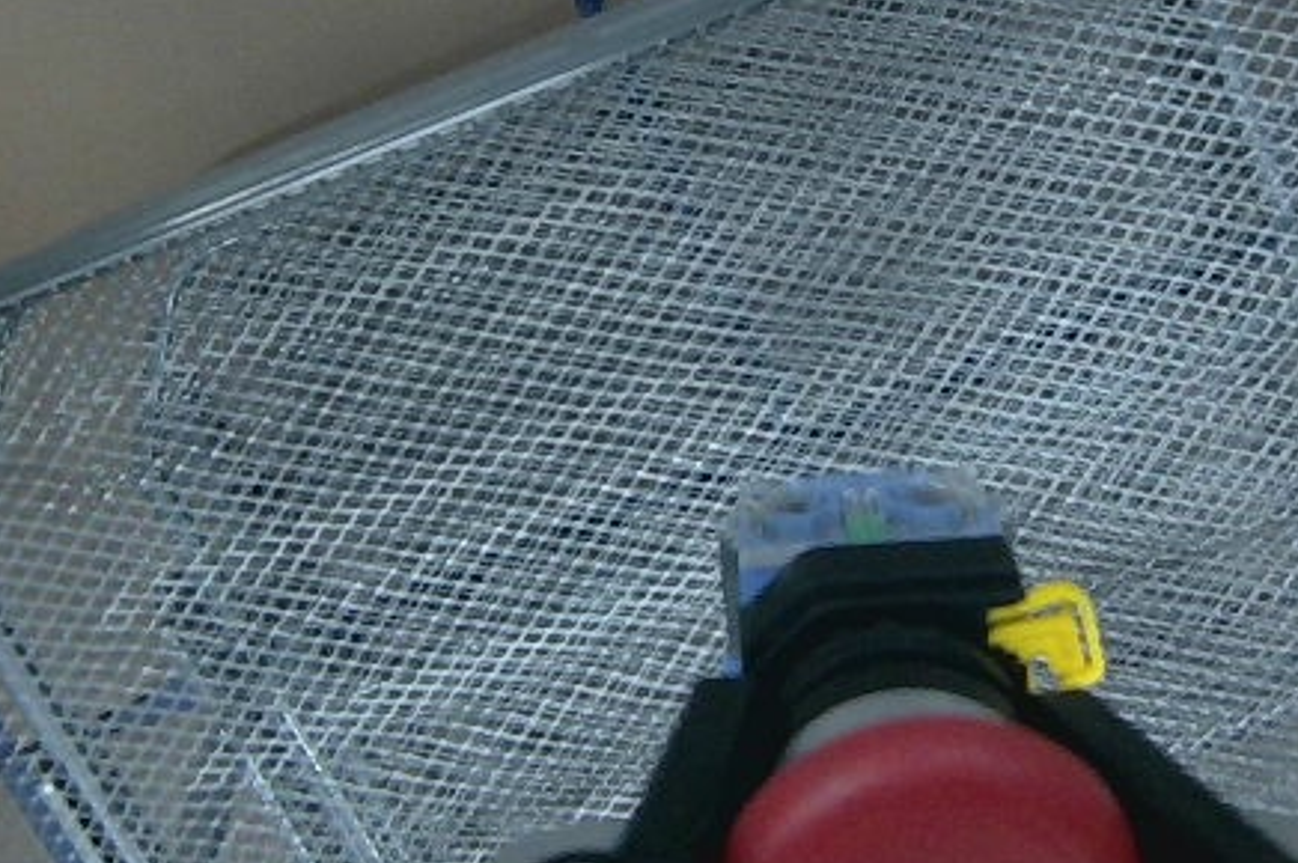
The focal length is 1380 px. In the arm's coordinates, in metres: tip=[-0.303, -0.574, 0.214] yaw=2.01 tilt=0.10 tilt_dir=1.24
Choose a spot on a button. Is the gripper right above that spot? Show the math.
Button: pixel (933, 849)
Going straight down, the gripper lands at: (893, 751)
Offset right in the image ≈ -0.002 m
Offset up in the image ≈ 0.011 m, ignoring height (the point only appears below the landing spot because of the viewpoint)
Image right, in the arm's axes = (cos(yaw), sin(yaw)) = (cos(2.01), sin(2.01)) = (-0.425, 0.905)
Image up, in the arm's axes = (-sin(yaw), cos(yaw)) = (-0.905, -0.425)
Move = offset right × image right + offset up × image up = -0.002 × (-0.425, 0.905) + 0.011 × (-0.905, -0.425) = (-0.009, -0.006) m
New position = tip + move = (-0.303, -0.574) + (-0.009, -0.006) = (-0.312, -0.580) m
Length of the move = √((-0.009)² + (-0.006)²) = 0.011 m
Lined up (within 0.02 m)? 0.011 < 0.02, so yes
